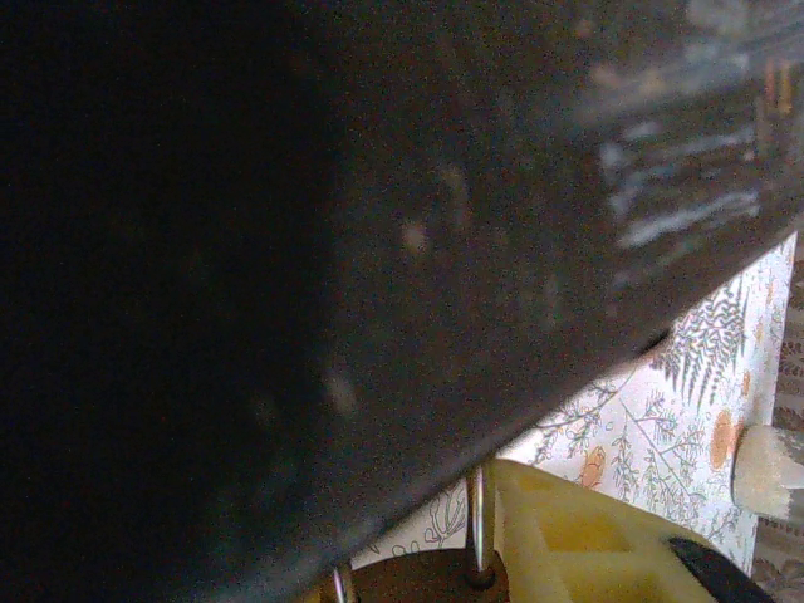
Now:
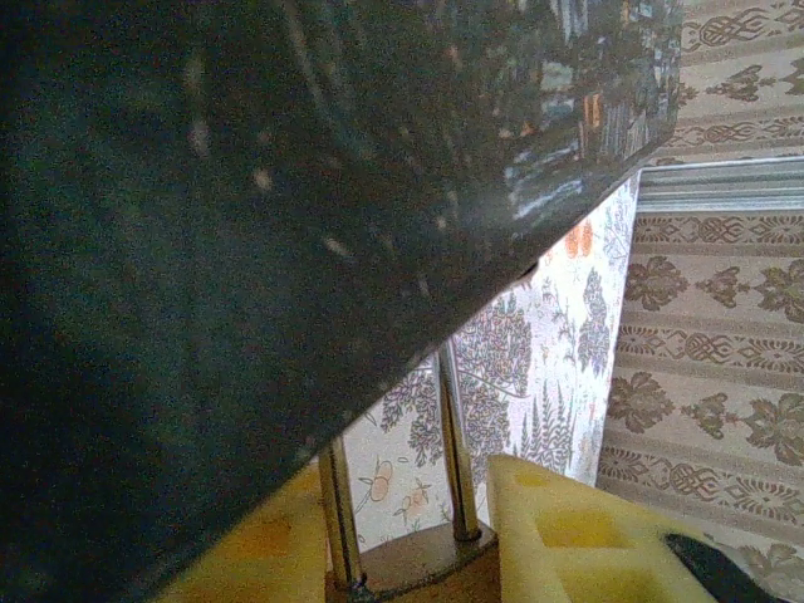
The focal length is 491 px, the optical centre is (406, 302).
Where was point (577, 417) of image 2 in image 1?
[749, 296]
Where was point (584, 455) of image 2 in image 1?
[761, 344]
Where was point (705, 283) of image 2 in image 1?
out of view
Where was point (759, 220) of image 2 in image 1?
out of view
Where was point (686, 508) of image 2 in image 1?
out of view
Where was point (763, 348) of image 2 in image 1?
out of view
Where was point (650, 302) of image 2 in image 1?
out of view
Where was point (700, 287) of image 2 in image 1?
out of view
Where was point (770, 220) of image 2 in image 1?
out of view
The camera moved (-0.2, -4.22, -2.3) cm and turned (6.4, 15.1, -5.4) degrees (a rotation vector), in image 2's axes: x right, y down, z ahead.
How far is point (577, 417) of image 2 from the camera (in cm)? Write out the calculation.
Match in image 1: (749, 296)
Lens distortion: small
With the camera's turn undone = (749, 296) rotated by (-6.4, -15.1, 5.4) degrees = (582, 371)
Parallax in y = 371 − 417 = -46 px
Pixels from centre = 371 − 302 = 69 px
Depth = (focal length × move down − pixels from centre × move ahead) / parallax = (491 × (-4.22) − 69 × (-2.3)) / (-46) = (-2072.02 − (-158.7)) / (-46) = -1913.32 / (-46) = 41.6 cm
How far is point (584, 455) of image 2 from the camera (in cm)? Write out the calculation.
Match in image 1: (761, 344)
Lens distortion: small
With the camera's turn undone = (761, 344) rotated by (-6.4, -15.1, 5.4) degrees = (590, 415)
Parallax in y = 415 − 455 = -40 px
Pixels from centre = 415 − 302 = 113 px
Depth = (focal length × move down − pixels from centre × move ahead) / parallax = (491 × (-4.22) − 113 × (-2.3)) / (-40) = (-2072.02 − (-259.9)) / (-40) = -1812.12 / (-40) = 45.3 cm
